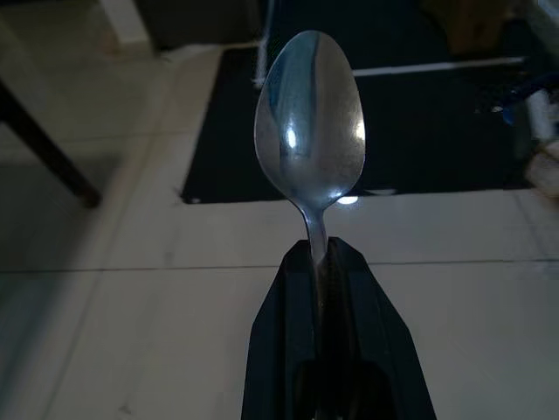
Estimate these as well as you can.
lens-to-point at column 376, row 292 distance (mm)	79
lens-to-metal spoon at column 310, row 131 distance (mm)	119
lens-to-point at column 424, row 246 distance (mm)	855
